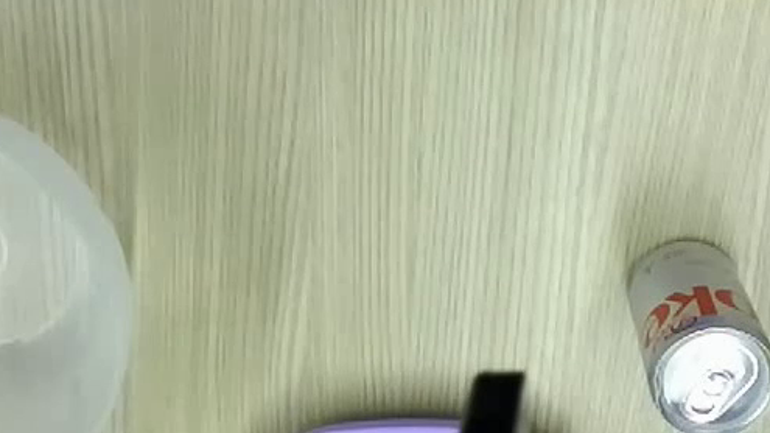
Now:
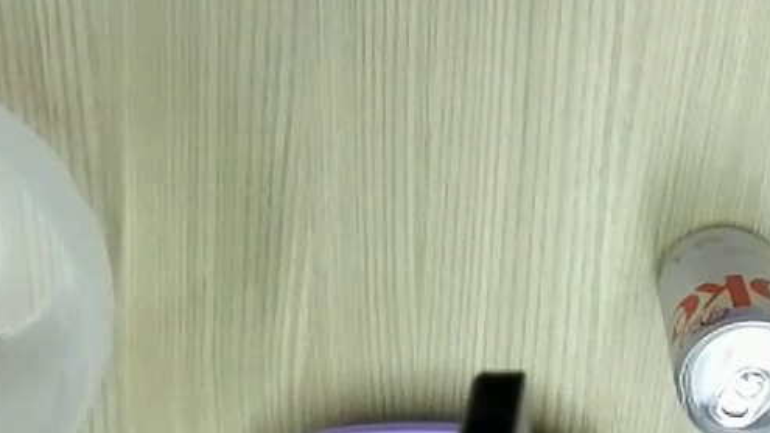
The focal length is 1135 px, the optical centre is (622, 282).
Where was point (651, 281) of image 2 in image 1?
[621, 288]
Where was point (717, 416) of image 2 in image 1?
[687, 413]
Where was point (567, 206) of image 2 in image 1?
[546, 221]
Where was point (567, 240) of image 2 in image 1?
[546, 252]
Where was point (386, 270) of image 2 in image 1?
[379, 279]
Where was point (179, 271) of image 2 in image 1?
[186, 281]
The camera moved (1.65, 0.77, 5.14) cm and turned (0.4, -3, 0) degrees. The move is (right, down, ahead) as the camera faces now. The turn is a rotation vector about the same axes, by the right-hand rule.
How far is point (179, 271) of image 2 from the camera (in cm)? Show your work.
Same point in image 1: (186, 281)
Lens distortion: small
With the camera's turn undone = (186, 281) rotated by (-0.4, 3, 0) degrees = (253, 289)
Disparity in x = 253 - 179 = 74 px
Pixels from centre = 253 - 622 = -369 px
Depth = (focal length × move right - pixels from centre × move ahead) / disparity = (1135 × 1.65 - (-369) × 5.14) / 74 = (1872.75 - (-1896.66)) / 74 = 3769.41 / 74 = 50.9 cm
